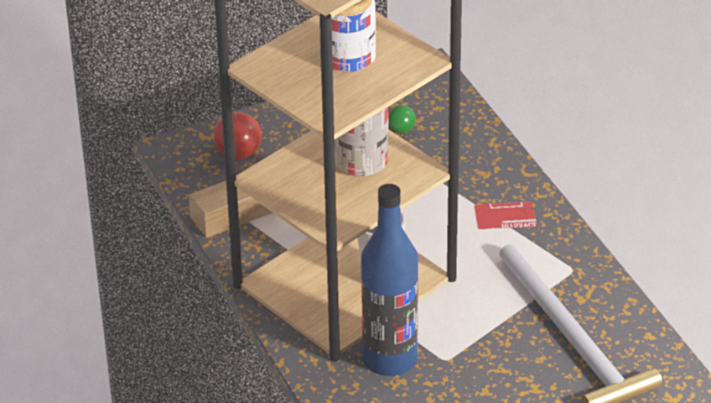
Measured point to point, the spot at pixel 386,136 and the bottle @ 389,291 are 0.2 m apart.
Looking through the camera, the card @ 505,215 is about 3.5 m away.
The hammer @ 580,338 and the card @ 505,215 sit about 0.3 m from each other.
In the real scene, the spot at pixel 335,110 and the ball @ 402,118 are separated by 0.6 m, point to point.
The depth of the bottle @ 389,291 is 3.2 m.
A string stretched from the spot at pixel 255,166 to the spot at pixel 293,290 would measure 0.2 m.
